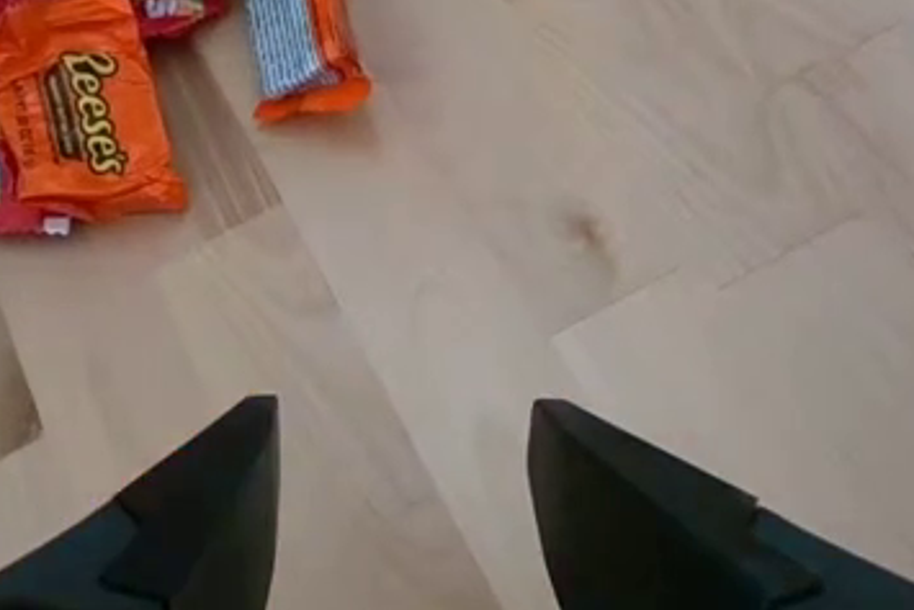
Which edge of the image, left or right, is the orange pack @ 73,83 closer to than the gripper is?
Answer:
left
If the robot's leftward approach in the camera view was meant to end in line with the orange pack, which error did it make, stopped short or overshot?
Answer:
stopped short
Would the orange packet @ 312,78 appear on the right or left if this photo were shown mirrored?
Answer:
right
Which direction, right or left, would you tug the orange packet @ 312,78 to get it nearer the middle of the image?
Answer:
right
